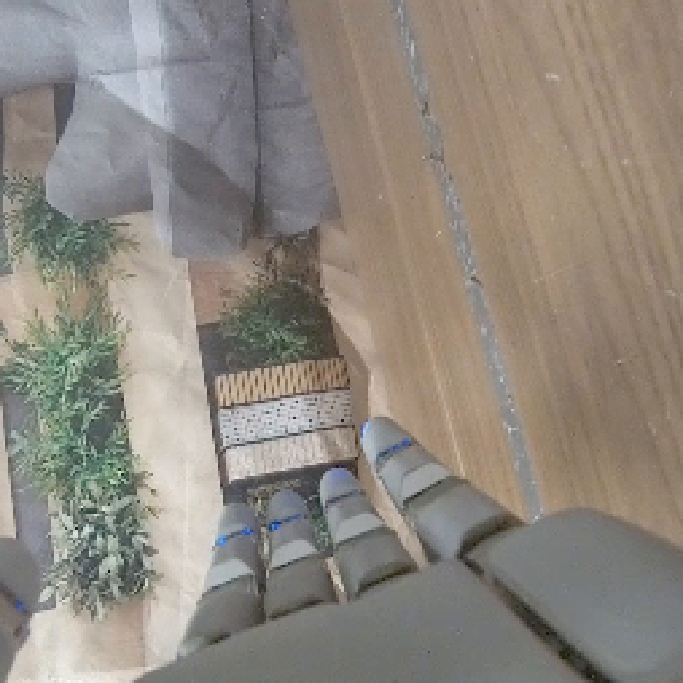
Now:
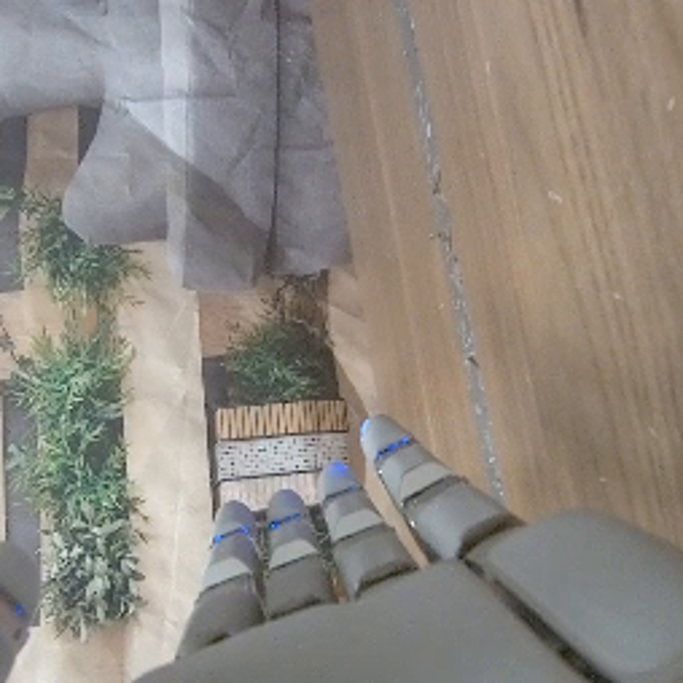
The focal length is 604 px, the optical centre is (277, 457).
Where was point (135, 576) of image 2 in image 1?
[148, 551]
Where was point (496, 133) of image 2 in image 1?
[485, 31]
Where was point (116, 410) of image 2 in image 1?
[116, 386]
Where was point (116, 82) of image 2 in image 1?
[89, 56]
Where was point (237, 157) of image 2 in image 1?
[217, 121]
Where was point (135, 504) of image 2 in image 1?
[143, 478]
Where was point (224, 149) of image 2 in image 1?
[203, 114]
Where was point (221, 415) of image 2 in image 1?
[221, 382]
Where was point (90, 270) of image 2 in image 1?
[77, 247]
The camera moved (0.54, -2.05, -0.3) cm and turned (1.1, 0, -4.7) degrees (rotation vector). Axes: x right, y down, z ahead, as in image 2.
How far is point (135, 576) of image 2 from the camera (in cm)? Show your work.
Same point in image 1: (148, 551)
Lens distortion: small, but non-square pixels can throw off triangulation
Depth by eye: about 52.6 cm
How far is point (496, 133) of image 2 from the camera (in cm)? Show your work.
Same point in image 1: (485, 31)
Lens distortion: small, but non-square pixels can throw off triangulation
Depth by eye: about 22.3 cm
